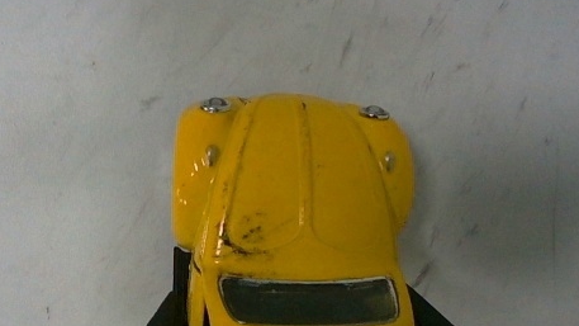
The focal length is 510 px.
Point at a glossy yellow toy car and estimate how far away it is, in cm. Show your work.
Position in the image: (294, 185)
Opposite edges: (189, 293), (407, 293)
Apparent span = 407 - 189 = 218 px
Physical span ≈ 3.6 cm
Distance = focal length * physical span / apparent span = 510 * 3.6 / 218 = 8.4 cm
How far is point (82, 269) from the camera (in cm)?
11.3
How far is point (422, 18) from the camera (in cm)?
11.0
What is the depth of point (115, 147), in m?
0.110
